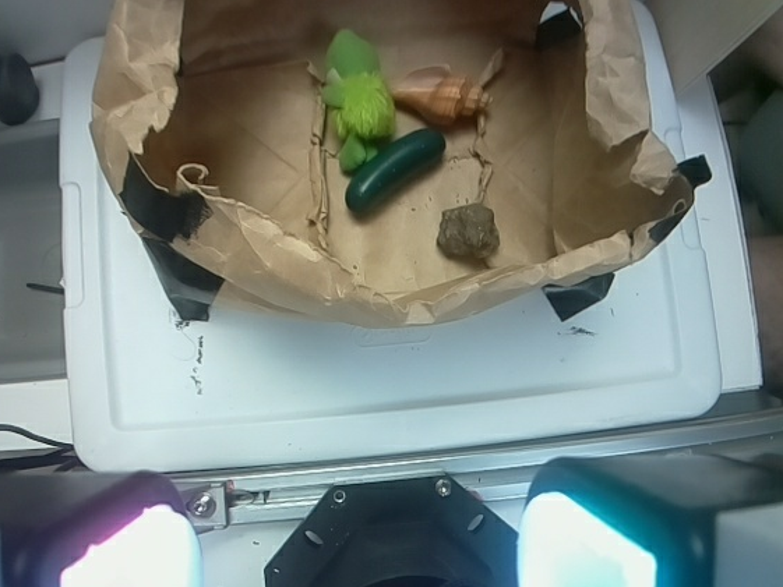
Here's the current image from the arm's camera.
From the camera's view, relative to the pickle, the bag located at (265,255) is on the left.
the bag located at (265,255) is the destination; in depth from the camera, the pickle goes closer
